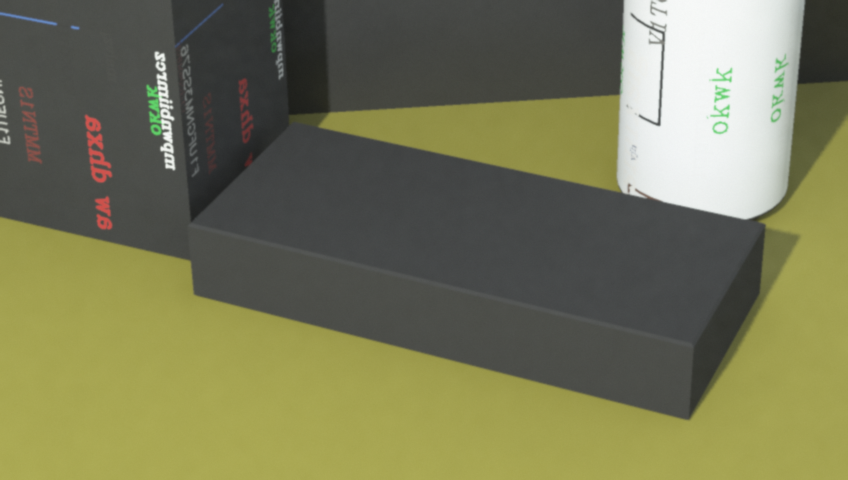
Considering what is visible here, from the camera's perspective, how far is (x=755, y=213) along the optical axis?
635mm

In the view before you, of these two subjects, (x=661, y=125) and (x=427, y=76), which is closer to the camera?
(x=661, y=125)

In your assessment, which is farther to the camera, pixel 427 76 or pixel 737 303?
pixel 427 76

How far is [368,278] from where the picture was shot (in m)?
0.58

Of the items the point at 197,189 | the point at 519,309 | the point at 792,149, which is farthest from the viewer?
the point at 792,149

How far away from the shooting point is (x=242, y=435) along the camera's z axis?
0.56 metres

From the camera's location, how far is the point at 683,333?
549mm

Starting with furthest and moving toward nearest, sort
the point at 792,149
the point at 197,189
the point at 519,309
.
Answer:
the point at 792,149 → the point at 197,189 → the point at 519,309

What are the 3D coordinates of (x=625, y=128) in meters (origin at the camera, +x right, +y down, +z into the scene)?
(0.062, -0.034, 0.636)

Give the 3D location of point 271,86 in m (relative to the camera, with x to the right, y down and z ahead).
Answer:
(-0.048, -0.048, 0.653)

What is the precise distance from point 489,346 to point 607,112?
0.15 metres

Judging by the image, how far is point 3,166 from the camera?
63.8cm

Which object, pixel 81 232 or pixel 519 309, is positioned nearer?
pixel 519 309

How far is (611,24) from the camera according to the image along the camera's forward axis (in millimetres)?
697

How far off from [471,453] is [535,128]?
0.17 meters

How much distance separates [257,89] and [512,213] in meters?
0.10

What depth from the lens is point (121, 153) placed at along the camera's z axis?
61.6 cm

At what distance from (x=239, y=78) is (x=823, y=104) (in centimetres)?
20.5

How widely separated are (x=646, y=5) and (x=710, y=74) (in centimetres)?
2.7

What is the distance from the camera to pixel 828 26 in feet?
2.31

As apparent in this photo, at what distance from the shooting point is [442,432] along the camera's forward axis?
0.56 meters

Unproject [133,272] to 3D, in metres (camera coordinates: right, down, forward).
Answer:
(-0.087, 0.010, 0.624)

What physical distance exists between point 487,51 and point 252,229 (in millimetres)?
138
